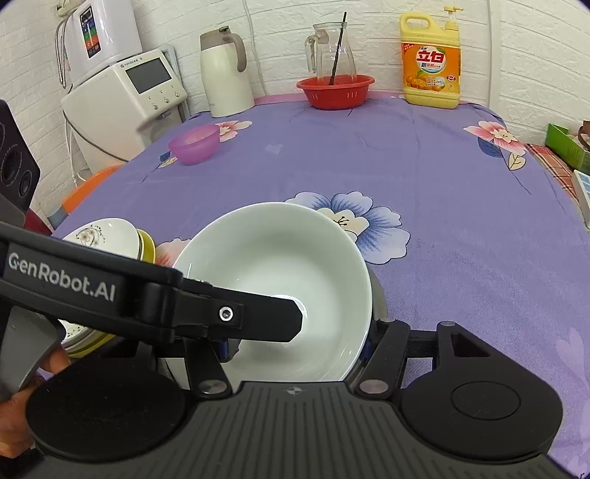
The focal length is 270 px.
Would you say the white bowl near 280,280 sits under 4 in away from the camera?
no

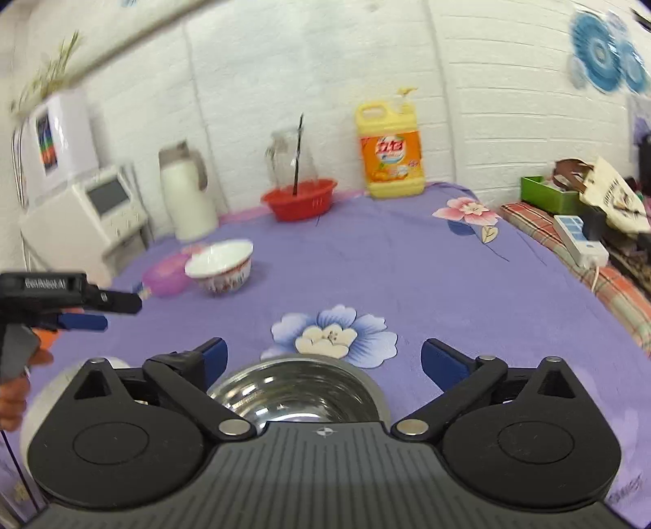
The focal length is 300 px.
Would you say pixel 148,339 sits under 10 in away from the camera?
no

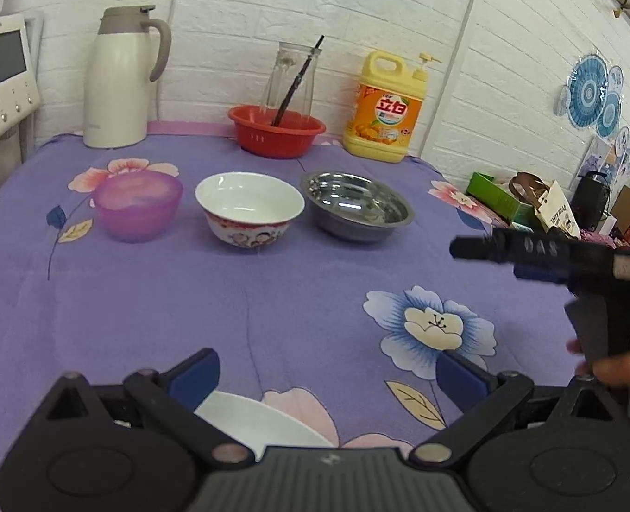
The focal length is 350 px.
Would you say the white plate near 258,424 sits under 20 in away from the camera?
yes

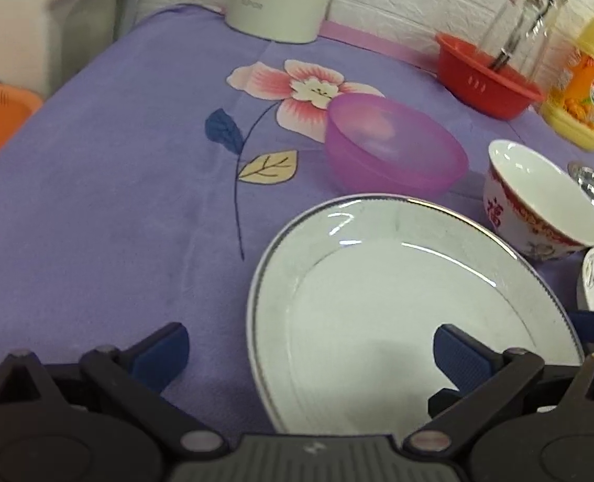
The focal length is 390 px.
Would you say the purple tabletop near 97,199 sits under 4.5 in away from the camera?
no

